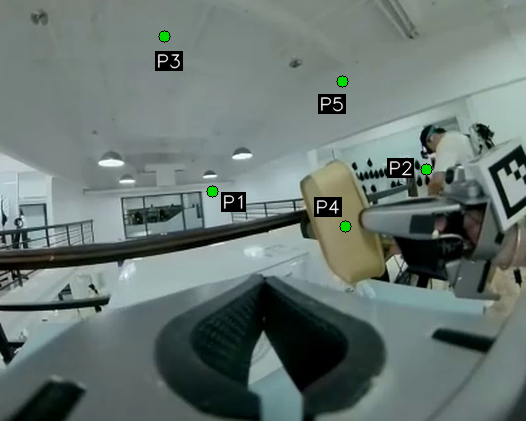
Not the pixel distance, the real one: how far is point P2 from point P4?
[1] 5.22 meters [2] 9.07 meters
1
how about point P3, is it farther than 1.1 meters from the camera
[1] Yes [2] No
1
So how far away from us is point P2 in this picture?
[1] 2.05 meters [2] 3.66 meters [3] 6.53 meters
2
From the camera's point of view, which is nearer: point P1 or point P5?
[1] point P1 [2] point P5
2
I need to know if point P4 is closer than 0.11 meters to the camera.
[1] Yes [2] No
2
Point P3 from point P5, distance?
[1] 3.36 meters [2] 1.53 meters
1
